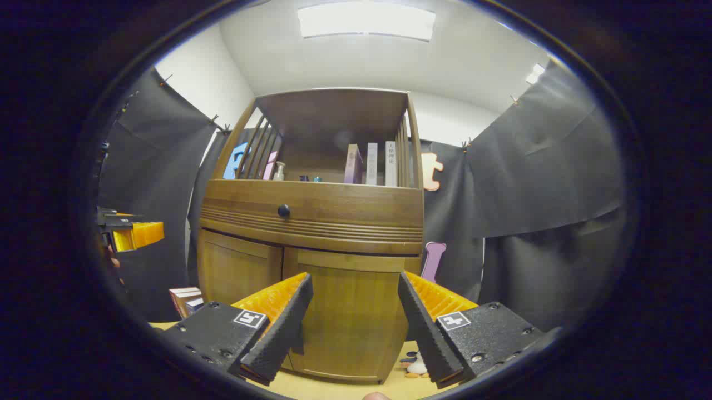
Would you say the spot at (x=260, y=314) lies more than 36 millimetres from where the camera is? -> yes
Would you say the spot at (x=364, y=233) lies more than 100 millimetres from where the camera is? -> yes
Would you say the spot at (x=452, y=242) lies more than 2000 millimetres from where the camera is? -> no
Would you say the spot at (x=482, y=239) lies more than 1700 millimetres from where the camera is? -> no
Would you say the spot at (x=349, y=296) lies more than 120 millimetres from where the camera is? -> yes
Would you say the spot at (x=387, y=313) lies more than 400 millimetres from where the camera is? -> no
